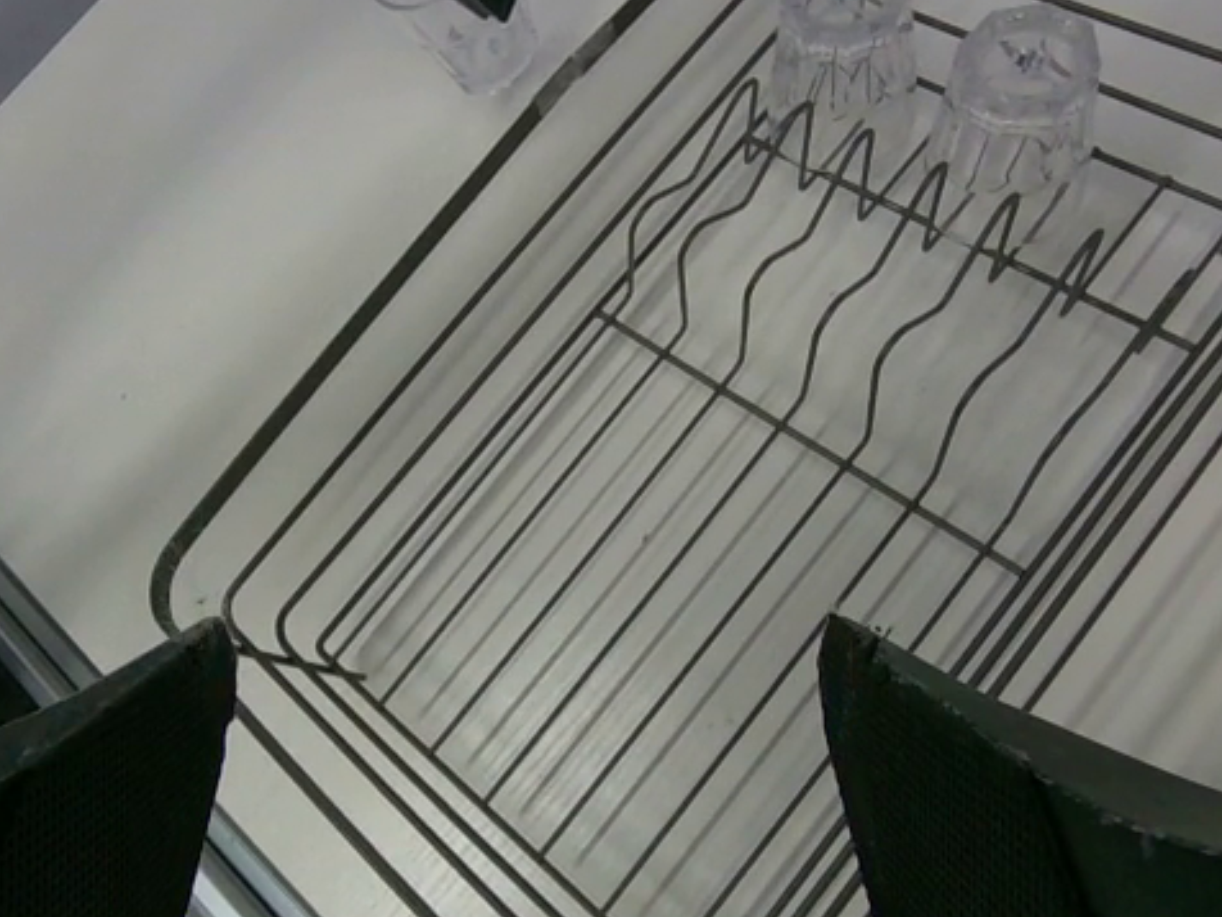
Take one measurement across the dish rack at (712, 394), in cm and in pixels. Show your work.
Actual size ~ 34.6 cm
Opposite edges: (443, 222), (1078, 644)
Size in pixels = sqrt((1078 - 443)**2 + (644 - 222)**2) = 762 px
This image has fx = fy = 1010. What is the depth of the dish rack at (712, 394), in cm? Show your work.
Distance = focal length * actual size / size in pixels = 1010 * 34.6 / 762 = 45.9 cm
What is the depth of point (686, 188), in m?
0.482
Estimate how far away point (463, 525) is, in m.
0.450
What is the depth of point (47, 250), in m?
0.594
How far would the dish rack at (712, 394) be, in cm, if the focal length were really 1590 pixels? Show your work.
Distance = focal length * actual size / size in pixels = 1590 * 34.6 / 762 = 72.2 cm
